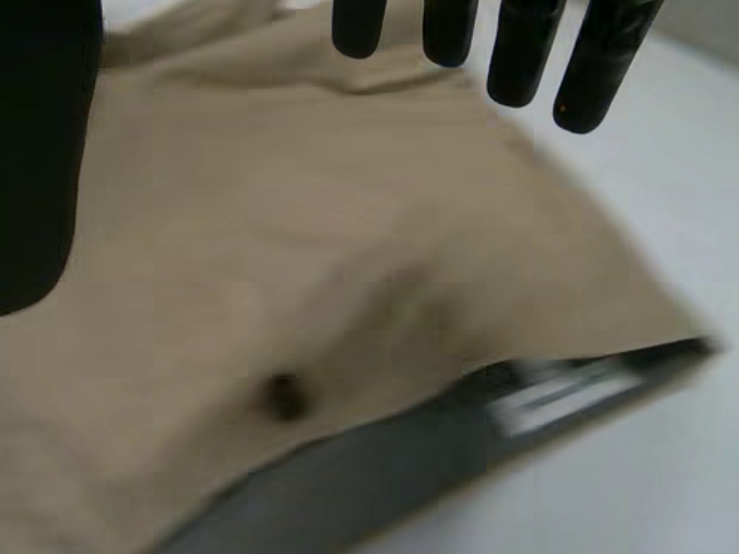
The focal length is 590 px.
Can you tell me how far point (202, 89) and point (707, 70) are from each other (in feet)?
1.80

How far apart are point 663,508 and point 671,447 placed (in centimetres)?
3.2

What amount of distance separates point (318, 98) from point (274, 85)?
0.107 feet

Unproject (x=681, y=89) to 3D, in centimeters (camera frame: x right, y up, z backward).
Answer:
(31.0, 18.7, -58.9)

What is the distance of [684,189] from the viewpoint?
1.469 feet

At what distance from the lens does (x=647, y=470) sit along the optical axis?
0.28 meters

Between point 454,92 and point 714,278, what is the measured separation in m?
0.22

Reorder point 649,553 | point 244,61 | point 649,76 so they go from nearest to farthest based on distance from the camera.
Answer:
point 649,553 → point 244,61 → point 649,76

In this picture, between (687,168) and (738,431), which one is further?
(687,168)

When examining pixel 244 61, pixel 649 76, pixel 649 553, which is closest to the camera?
pixel 649 553

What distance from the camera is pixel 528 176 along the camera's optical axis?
0.39 metres

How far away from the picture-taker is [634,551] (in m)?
0.25

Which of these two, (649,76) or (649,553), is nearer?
(649,553)

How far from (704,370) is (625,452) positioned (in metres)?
0.08

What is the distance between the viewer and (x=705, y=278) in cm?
38.2

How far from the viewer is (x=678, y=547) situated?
0.842ft

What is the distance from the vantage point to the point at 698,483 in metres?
0.28

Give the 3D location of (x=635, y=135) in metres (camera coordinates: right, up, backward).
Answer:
(0.220, 0.117, -0.490)

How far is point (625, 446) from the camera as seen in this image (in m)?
0.28

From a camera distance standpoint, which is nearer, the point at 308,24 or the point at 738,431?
the point at 738,431

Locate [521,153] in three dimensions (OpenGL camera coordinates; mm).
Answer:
(105, 86, -409)

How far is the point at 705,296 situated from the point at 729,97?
1.114 ft

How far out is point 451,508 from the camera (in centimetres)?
24.5
